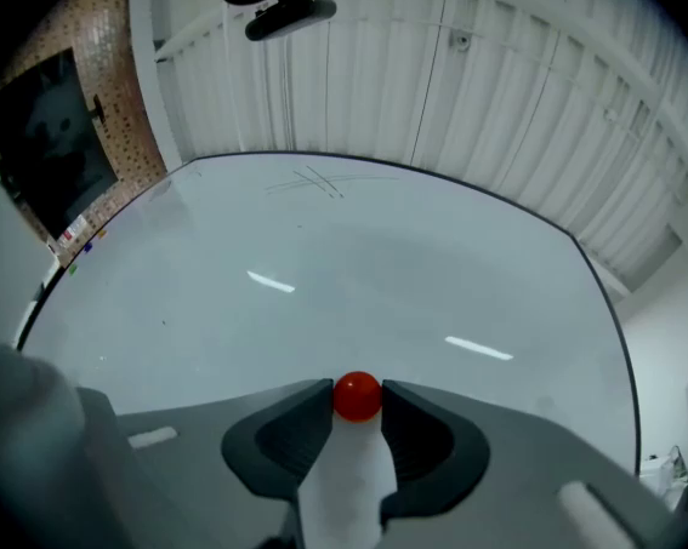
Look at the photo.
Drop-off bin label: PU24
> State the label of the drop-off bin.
PU24
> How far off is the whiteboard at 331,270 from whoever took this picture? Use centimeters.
Roughly 16.6 centimeters
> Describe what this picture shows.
A gripper holds a small red ball in front of a large, smooth white surface with a dark border, with pale ridged material and a brown patterned area behind.
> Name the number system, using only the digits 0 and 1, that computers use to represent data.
Binary
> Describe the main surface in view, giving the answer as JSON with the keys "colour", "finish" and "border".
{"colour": "white", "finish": "smooth and glossy", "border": "dark"}
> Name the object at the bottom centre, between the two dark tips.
A small red ball
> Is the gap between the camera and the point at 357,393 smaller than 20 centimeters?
Yes
